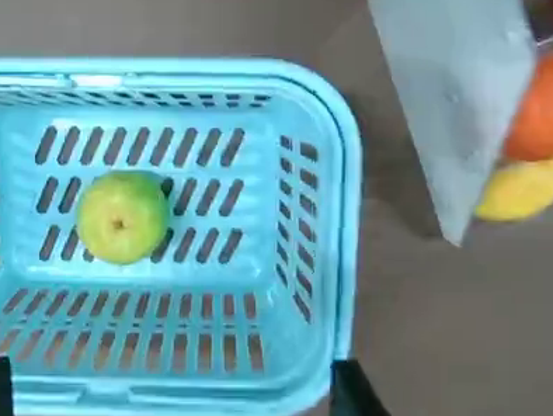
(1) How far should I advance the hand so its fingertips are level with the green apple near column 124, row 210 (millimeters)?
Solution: Close to 295 mm.
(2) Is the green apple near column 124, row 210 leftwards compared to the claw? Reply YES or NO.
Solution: YES
